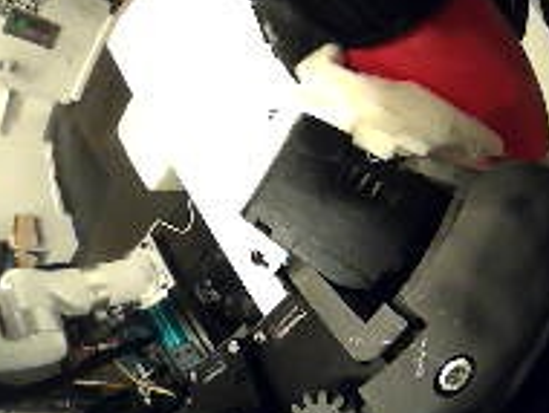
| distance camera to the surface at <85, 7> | 49 inches |
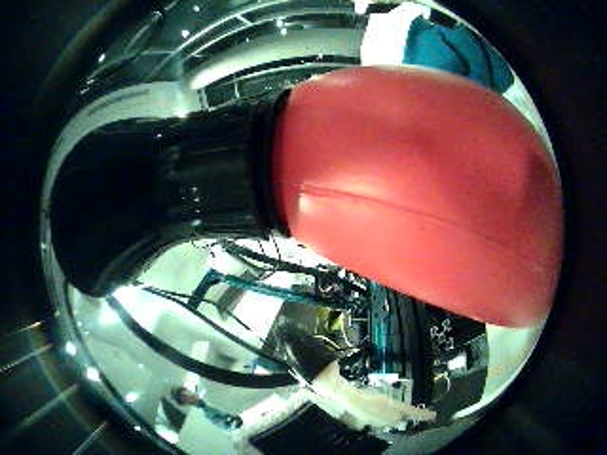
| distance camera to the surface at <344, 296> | 23 inches |
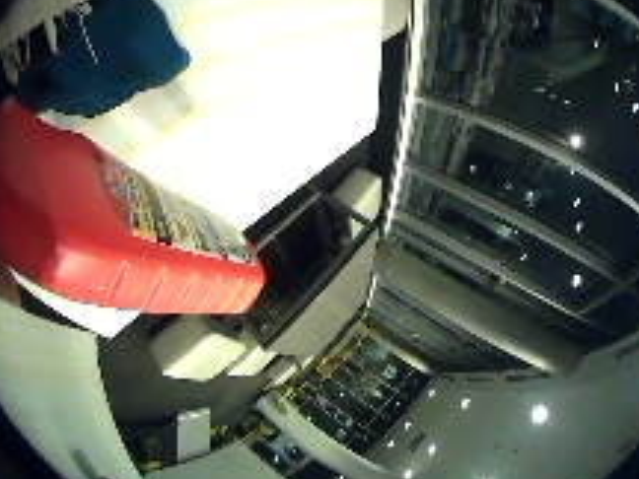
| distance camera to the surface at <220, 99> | 11 inches |
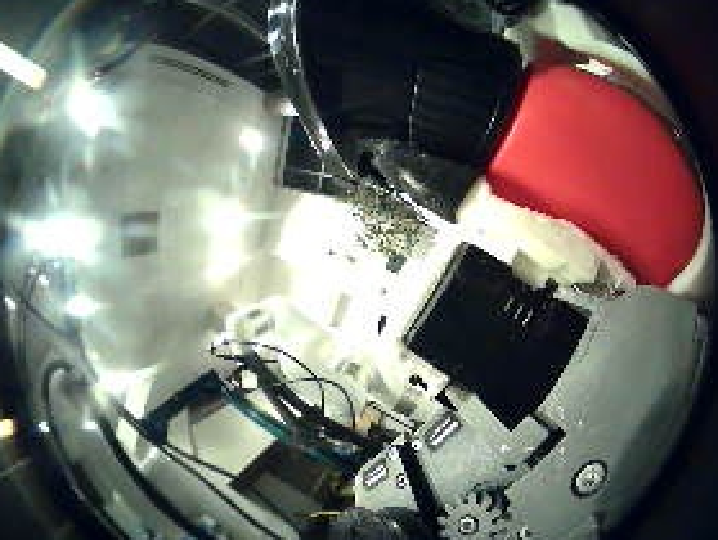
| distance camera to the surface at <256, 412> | 21 inches |
